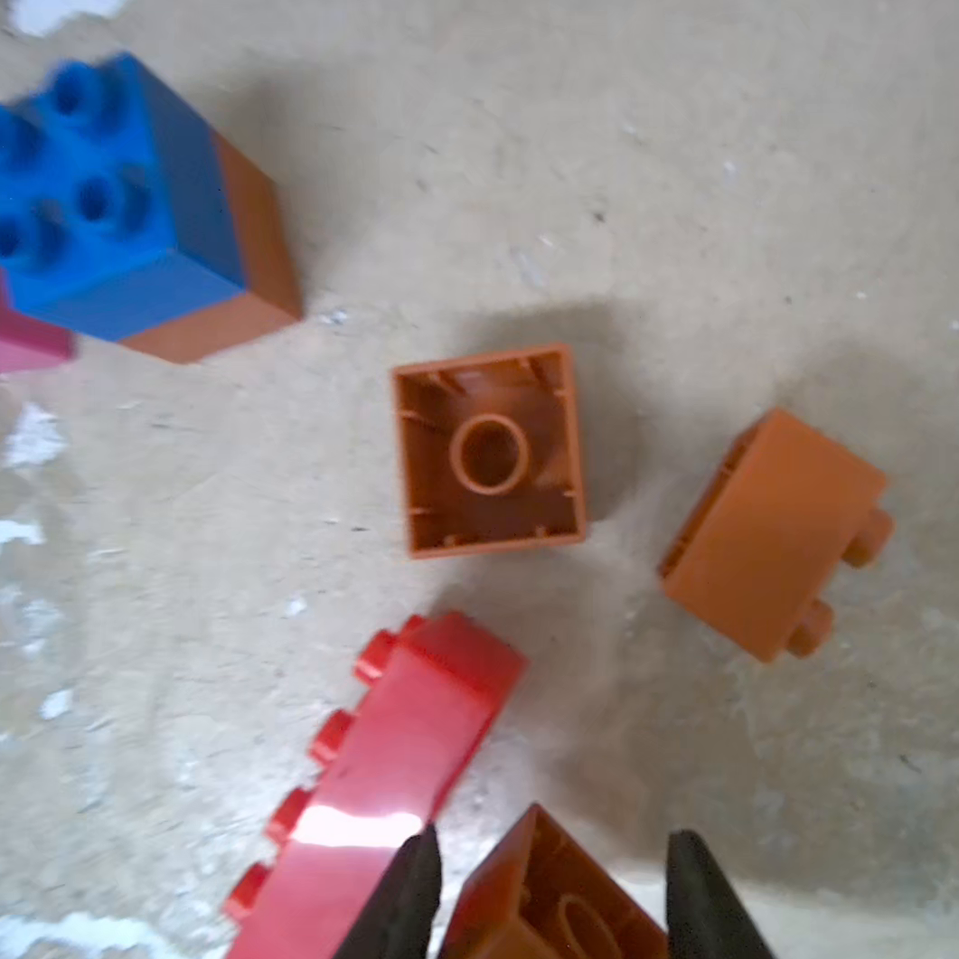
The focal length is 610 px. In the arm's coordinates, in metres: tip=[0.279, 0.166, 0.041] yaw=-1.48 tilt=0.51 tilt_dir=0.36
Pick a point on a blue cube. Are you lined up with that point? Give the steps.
Blue cube: at (107, 228)
Spot straight below the gripper: (550, 869)
Offset right in the image ≈ -0.067 m
Offset up in the image ≈ 0.091 m
Image right, in the arm's axes = (cos(yaw), sin(yaw)) = (cos(-1.48), sin(-1.48)) = (0.091, -0.996)
Image up, in the arm's axes = (-sin(yaw), cos(yaw)) = (0.996, 0.091)
Move = offset right × image right + offset up × image up = -0.067 × (0.091, -0.996) + 0.091 × (0.996, 0.091) = (0.085, 0.075) m
Target = tip + move = (0.279, 0.166) + (0.085, 0.075) = (0.364, 0.241) m
Distance to move = √(0.085² + 0.075²) = 0.113 m
Lined up (within 0.02 m)? 0.113 ≥ 0.02, so no
